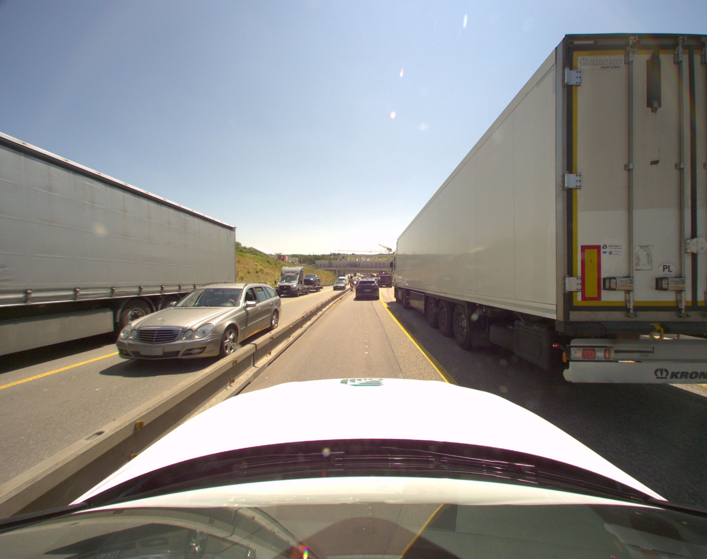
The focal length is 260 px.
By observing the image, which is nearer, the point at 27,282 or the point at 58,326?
the point at 27,282

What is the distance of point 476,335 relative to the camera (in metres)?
4.87

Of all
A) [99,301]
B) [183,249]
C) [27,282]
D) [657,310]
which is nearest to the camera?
[657,310]

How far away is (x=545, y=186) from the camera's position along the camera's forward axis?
9.71 ft

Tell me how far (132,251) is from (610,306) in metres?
9.39

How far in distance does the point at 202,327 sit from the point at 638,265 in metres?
6.41

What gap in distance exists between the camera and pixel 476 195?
4.74 m

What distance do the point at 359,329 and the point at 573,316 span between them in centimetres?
601

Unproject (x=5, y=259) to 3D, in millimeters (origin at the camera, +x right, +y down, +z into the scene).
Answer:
(-5932, -303, 4439)

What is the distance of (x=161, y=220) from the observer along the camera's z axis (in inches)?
313

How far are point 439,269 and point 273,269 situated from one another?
5191 centimetres

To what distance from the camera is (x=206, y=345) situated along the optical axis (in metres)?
5.19

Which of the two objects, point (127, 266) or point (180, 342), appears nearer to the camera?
point (180, 342)

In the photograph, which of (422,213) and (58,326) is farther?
(422,213)

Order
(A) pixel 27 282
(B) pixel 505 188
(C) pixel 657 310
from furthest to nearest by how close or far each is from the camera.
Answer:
(A) pixel 27 282 > (B) pixel 505 188 > (C) pixel 657 310

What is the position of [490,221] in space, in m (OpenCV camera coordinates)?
(2.11, -0.89, 4.24)

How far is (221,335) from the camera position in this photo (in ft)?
17.3

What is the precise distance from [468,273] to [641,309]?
2.87m

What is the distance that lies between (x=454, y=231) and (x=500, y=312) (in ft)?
7.42

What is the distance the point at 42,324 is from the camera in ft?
16.4

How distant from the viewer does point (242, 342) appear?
19.4 ft

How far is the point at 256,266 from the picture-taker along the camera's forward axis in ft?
156

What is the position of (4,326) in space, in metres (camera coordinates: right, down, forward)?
(-5.96, 0.80, 4.45)
